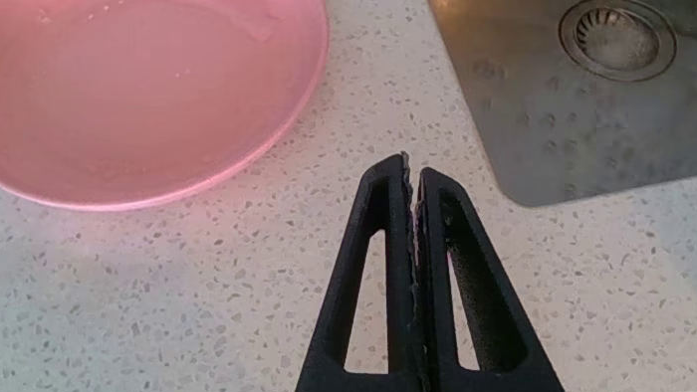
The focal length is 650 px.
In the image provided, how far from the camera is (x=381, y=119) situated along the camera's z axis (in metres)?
0.338

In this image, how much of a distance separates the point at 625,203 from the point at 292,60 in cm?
18.4

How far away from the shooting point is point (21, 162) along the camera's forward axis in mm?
319

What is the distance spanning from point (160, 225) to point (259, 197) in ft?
0.161

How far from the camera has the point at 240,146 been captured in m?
0.318

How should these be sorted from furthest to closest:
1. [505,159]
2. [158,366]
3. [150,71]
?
[505,159]
[150,71]
[158,366]

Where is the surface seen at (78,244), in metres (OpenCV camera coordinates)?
(-0.128, 0.023, 0.305)

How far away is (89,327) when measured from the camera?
283mm

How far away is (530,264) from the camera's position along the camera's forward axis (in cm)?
29.2

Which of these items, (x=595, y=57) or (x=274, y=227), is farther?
(x=595, y=57)

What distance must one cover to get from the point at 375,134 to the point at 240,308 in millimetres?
113

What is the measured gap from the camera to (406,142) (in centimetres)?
33.0

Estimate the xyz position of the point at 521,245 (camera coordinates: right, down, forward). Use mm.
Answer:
(79, 23, 296)

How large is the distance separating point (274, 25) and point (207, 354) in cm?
19.3

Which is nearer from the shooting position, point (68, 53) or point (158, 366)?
point (158, 366)

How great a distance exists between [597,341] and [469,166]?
0.101m

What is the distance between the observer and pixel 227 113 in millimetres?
345

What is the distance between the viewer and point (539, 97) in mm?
626

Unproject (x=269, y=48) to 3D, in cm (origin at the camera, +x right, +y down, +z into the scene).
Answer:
(-4.4, -8.3, 36.5)

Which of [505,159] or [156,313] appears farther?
[505,159]

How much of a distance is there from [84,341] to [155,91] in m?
0.146

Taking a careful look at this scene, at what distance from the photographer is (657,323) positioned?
27.5 cm

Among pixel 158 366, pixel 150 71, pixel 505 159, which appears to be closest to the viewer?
pixel 158 366
